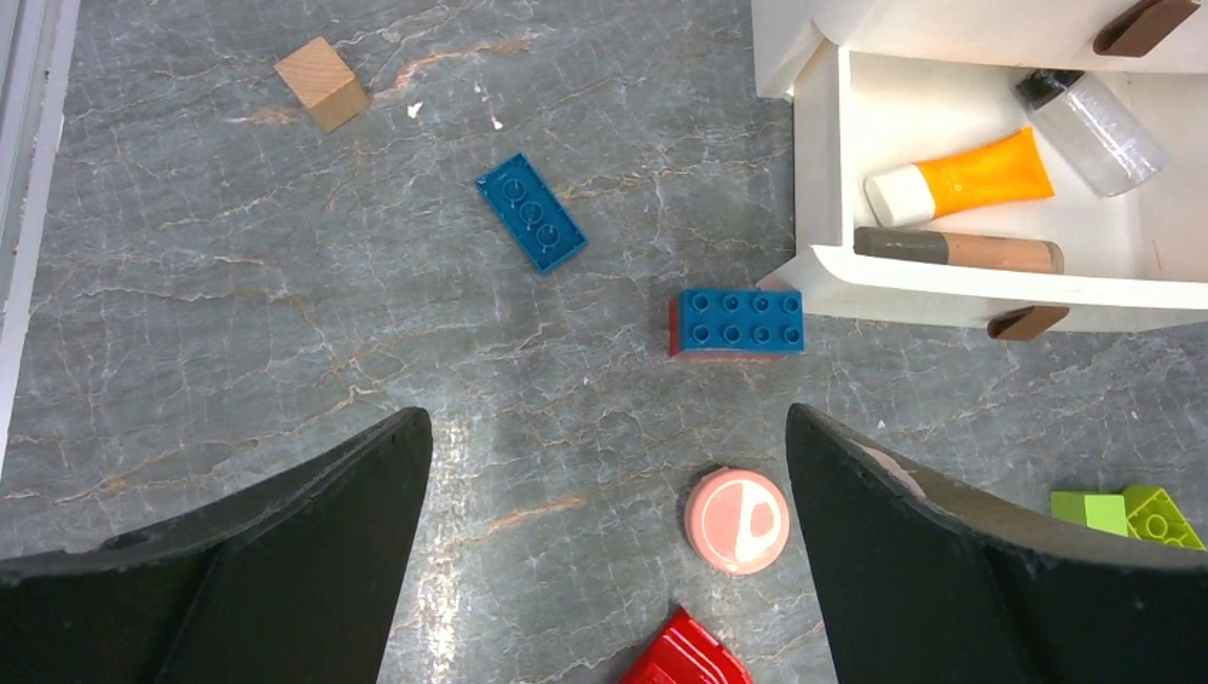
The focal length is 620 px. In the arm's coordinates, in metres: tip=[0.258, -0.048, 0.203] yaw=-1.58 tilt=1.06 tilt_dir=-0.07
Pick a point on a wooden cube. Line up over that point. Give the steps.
Wooden cube: at (316, 74)
Where the gripper would land: (571, 438)
Error right in the picture ≈ -0.136 m
Error up in the picture ≈ 0.187 m
Picture right, in the arm's axes = (cos(yaw), sin(yaw)) = (cos(-1.58), sin(-1.58)) = (-0.009, -1.000)
Picture up, in the arm's axes = (-sin(yaw), cos(yaw)) = (1.000, -0.009)
Move = error right × picture right + error up × picture up = -0.136 × (-0.009, -1.000) + 0.187 × (1.000, -0.009) = (0.188, 0.134) m
Target = tip + move = (0.258, -0.048) + (0.188, 0.134) = (0.446, 0.086) m
Length of the move = √(0.188² + 0.134²) = 0.231 m
Lined up before moving (within 0.02 m)? 0.231 ≥ 0.02, so no
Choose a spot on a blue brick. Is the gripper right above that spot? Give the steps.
Blue brick: at (547, 234)
Where the gripper would land: (571, 438)
Error right in the picture ≈ -0.015 m
Error up in the picture ≈ 0.115 m
Picture right, in the arm's axes = (cos(yaw), sin(yaw)) = (cos(-1.58), sin(-1.58)) = (-0.009, -1.000)
Picture up, in the arm's axes = (-sin(yaw), cos(yaw)) = (1.000, -0.009)
Move = error right × picture right + error up × picture up = -0.015 × (-0.009, -1.000) + 0.115 × (1.000, -0.009) = (0.115, 0.014) m
Target = tip + move = (0.258, -0.048) + (0.115, 0.014) = (0.373, -0.034) m
Length of the move = √(0.115² + 0.014²) = 0.116 m
Lined up (within 0.02 m)? 0.116 ≥ 0.02, so no
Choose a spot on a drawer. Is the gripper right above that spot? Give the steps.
Drawer: at (891, 113)
Where the gripper would land: (571, 438)
Error right in the picture ≈ 0.192 m
Error up in the picture ≈ 0.195 m
Picture right, in the arm's axes = (cos(yaw), sin(yaw)) = (cos(-1.58), sin(-1.58)) = (-0.009, -1.000)
Picture up, in the arm's axes = (-sin(yaw), cos(yaw)) = (1.000, -0.009)
Move = error right × picture right + error up × picture up = 0.192 × (-0.009, -1.000) + 0.195 × (1.000, -0.009) = (0.193, -0.194) m
Target = tip + move = (0.258, -0.048) + (0.193, -0.194) = (0.451, -0.242) m
Length of the move = √(0.193² + (-0.194)²) = 0.274 m
Lined up (within 0.02 m)? 0.274 ≥ 0.02, so no
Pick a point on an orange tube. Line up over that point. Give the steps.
Orange tube: at (996, 174)
Where the gripper would land: (571, 438)
Error right in the picture ≈ 0.248 m
Error up in the picture ≈ 0.152 m
Picture right, in the arm's axes = (cos(yaw), sin(yaw)) = (cos(-1.58), sin(-1.58)) = (-0.009, -1.000)
Picture up, in the arm's axes = (-sin(yaw), cos(yaw)) = (1.000, -0.009)
Move = error right × picture right + error up × picture up = 0.248 × (-0.009, -1.000) + 0.152 × (1.000, -0.009) = (0.150, -0.249) m
Target = tip + move = (0.258, -0.048) + (0.150, -0.249) = (0.408, -0.297) m
Length of the move = √(0.150² + (-0.249)²) = 0.291 m
Lined up before moving (within 0.02 m)? 0.291 ≥ 0.02, so no
